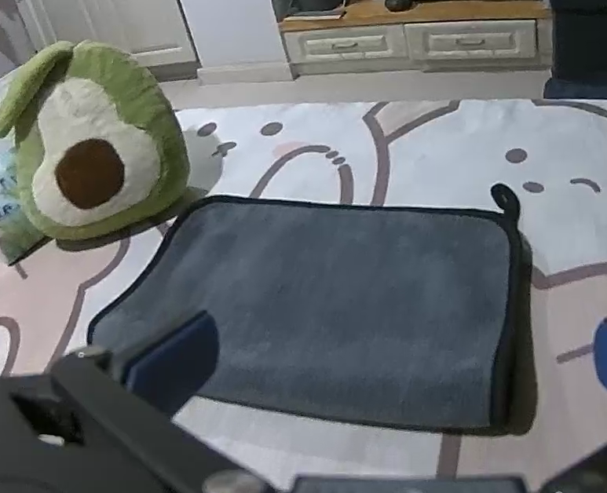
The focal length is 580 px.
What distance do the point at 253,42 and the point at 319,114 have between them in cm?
183.7

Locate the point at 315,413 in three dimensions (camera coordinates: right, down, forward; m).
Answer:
(0.005, 0.103, 0.352)

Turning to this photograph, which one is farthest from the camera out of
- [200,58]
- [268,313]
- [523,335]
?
[200,58]

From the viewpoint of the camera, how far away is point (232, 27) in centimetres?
228.0

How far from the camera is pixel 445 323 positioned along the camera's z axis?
364 mm

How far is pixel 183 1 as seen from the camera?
2.262m

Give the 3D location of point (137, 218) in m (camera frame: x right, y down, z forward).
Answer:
(-0.159, -0.024, 0.541)

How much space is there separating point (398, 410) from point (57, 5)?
2817 millimetres

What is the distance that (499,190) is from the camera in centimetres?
45.6

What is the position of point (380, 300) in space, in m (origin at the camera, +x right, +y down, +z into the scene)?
(0.052, 0.037, 0.396)

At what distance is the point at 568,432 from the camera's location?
0.299 m

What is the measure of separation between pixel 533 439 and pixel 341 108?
41.2cm

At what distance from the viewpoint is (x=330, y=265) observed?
1.433ft

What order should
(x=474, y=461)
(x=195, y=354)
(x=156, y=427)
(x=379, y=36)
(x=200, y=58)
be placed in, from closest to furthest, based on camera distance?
(x=156, y=427) < (x=195, y=354) < (x=474, y=461) < (x=379, y=36) < (x=200, y=58)

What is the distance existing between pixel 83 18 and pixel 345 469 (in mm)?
2733

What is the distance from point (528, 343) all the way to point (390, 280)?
10.7cm

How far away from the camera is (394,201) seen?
48.4 centimetres

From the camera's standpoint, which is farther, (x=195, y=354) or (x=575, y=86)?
(x=575, y=86)

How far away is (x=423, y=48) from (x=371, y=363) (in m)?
1.924

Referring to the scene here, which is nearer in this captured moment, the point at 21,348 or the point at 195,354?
the point at 195,354

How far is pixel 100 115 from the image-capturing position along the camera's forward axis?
1.659 ft

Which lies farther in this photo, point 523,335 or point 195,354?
point 523,335

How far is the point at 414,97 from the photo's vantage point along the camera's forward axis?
79.23 inches
